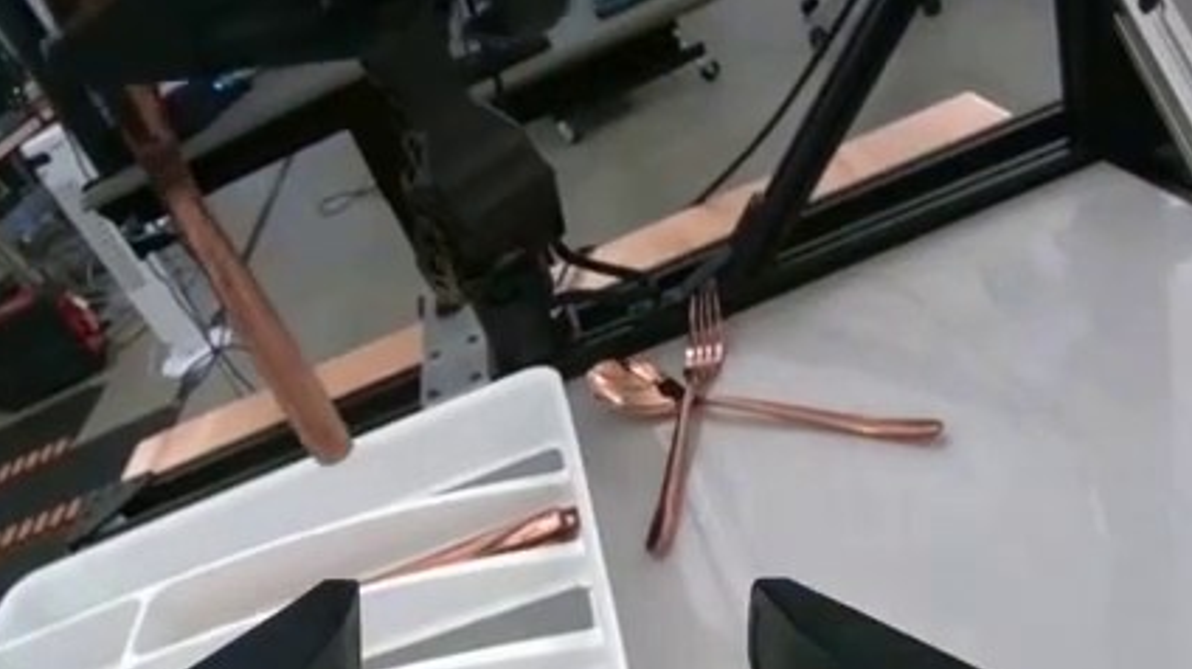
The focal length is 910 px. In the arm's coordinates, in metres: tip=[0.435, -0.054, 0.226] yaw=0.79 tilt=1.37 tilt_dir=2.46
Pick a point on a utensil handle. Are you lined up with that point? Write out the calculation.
Utensil handle: at (664, 524)
Where the gripper would land if it went straight down: below the image
Error right in the image ≈ -0.013 m
Error up in the image ≈ 0.280 m
Image right, in the arm's axes = (cos(yaw), sin(yaw)) = (cos(0.79), sin(0.79)) = (0.704, 0.710)
Image up, in the arm's axes = (-sin(yaw), cos(yaw)) = (-0.710, 0.704)
Move = error right * image right + error up * image up = -0.013 * (0.704, 0.710) + 0.280 * (-0.710, 0.704) = (-0.208, 0.188) m
Goal = tip + move = (0.435, -0.054) + (-0.208, 0.188) = (0.227, 0.134) m
Length of the move = sqrt((-0.208)^2 + 0.188^2) = 0.280 m
Lined up (within 0.02 m)? 0.280 >= 0.02, so no
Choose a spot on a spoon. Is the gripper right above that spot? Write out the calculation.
Spoon: at (633, 386)
Where the gripper would land if it went straight down: below the image
Error right in the image ≈ -0.007 m
Error up in the image ≈ 0.391 m
Image right, in the arm's axes = (cos(yaw), sin(yaw)) = (cos(0.79), sin(0.79)) = (0.704, 0.710)
Image up, in the arm's axes = (-sin(yaw), cos(yaw)) = (-0.710, 0.704)
Move = error right * image right + error up * image up = -0.007 * (0.704, 0.710) + 0.391 * (-0.710, 0.704) = (-0.283, 0.270) m
Goal = tip + move = (0.435, -0.054) + (-0.283, 0.270) = (0.152, 0.216) m
Length of the move = sqrt((-0.283)^2 + 0.270^2) = 0.391 m
Lined up (within 0.02 m)? 0.391 >= 0.02, so no
